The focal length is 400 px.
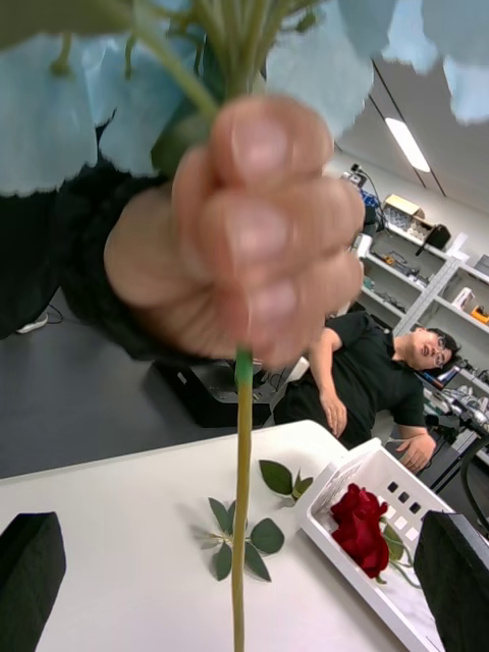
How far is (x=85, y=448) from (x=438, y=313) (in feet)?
16.069

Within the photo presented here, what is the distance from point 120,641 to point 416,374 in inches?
55.21

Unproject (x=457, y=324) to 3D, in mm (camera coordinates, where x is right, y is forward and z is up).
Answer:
(2766, 5102, 24)

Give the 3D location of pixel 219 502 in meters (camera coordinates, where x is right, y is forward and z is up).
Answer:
(-0.029, 0.512, -0.227)

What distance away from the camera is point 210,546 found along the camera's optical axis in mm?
481

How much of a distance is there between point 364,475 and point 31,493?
0.594 meters

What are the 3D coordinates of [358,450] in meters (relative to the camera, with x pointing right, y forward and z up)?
(0.196, 0.677, -0.212)

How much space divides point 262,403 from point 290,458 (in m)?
1.598

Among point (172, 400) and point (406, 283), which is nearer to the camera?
point (172, 400)

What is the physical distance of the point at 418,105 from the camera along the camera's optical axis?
423.4cm

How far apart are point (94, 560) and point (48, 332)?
1.948 meters

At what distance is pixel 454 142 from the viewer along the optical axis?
438.4 centimetres

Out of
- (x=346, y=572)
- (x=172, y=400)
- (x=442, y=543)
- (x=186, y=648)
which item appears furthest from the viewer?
(x=172, y=400)

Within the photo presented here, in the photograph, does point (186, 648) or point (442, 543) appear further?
point (186, 648)

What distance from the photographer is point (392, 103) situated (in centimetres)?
447.2

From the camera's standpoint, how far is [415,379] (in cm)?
150.3

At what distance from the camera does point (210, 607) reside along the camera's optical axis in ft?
1.351

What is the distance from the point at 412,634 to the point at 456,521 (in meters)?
0.542

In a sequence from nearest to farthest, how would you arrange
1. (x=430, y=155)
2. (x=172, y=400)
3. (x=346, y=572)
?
1. (x=346, y=572)
2. (x=172, y=400)
3. (x=430, y=155)

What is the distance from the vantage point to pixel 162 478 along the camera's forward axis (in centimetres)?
53.5

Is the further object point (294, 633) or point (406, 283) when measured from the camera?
point (406, 283)

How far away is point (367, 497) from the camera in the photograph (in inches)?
25.28

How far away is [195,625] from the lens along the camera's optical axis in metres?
0.387
